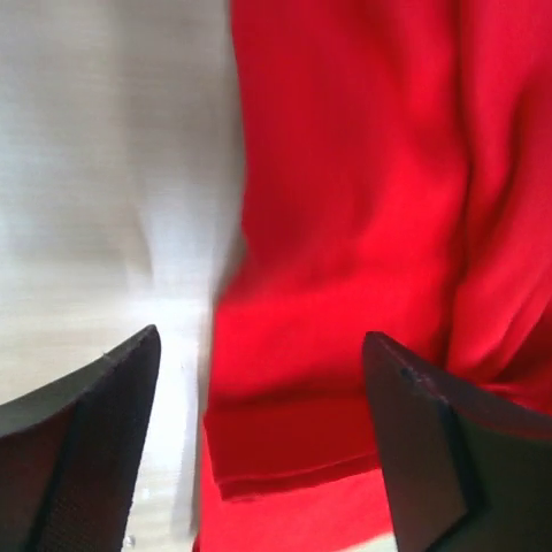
> How far ahead along the tool axis is the red t-shirt at (389, 207) from the TCP?
37 mm
> The red t-shirt at (389, 207) - right of the hand or not? Answer yes or no.
yes
